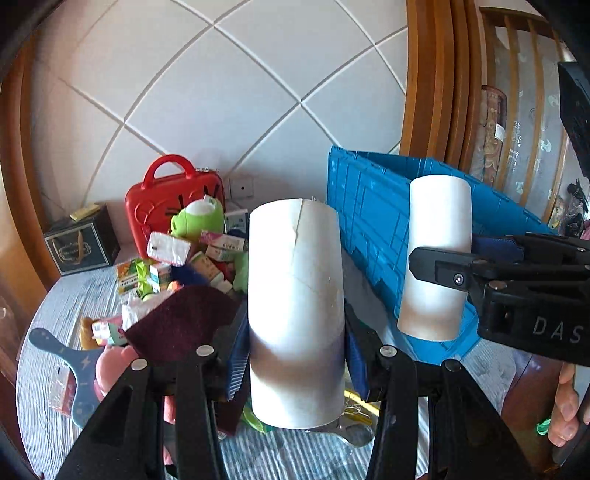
What translation vector, in meters, points from the camera to the white tube? Axes: x forward, y left, z up.
Answer: (0.096, -0.001, -0.029)
